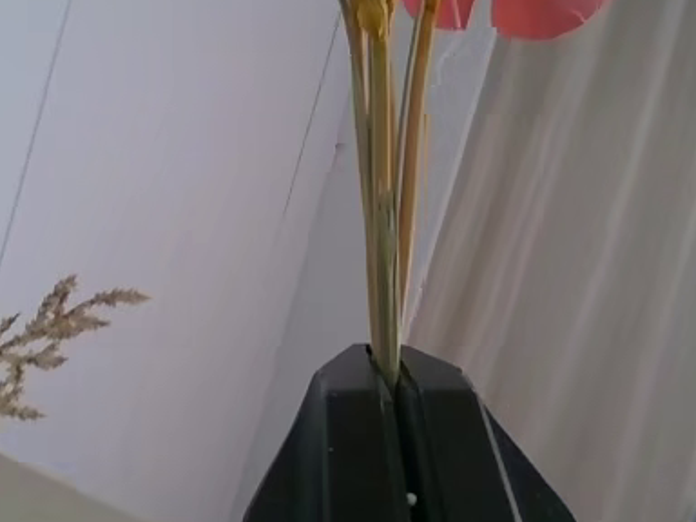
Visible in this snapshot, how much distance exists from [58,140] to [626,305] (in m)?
0.981

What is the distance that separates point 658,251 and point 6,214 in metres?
1.067

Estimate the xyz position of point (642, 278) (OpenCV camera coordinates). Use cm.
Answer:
(52.3, 3.2, 130.3)

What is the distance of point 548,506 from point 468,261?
1.314 meters

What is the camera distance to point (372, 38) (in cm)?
9.9

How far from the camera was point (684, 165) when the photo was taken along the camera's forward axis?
1.314 m

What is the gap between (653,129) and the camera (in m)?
1.333

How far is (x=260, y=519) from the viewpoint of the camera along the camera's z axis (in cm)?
6.5

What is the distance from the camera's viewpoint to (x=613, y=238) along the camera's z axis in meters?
1.323

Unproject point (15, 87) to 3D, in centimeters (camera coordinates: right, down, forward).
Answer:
(-36.2, -18.9, 77.5)

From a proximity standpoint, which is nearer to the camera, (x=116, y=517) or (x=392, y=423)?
(x=392, y=423)

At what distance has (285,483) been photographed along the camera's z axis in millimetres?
68

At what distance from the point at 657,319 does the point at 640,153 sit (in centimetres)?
30.2

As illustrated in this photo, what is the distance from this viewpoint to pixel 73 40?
832mm

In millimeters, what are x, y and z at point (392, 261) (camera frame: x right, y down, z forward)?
(5, 0, 91)

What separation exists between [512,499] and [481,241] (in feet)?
4.335

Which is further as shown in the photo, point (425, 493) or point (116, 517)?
point (116, 517)

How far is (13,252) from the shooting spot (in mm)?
803

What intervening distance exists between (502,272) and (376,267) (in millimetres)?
1294

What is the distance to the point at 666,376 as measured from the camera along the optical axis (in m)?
1.268
